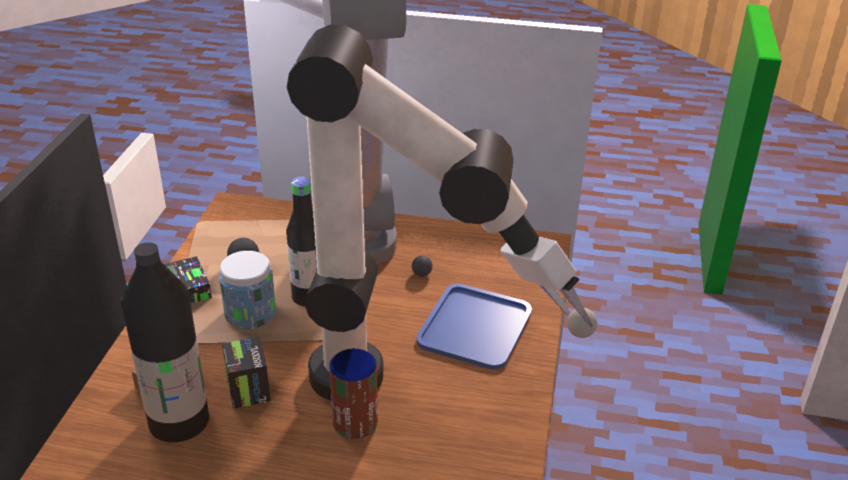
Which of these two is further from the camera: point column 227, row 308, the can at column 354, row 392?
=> point column 227, row 308
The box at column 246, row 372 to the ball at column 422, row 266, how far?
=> 0.40m
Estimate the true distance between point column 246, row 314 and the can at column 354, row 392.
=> 0.31m
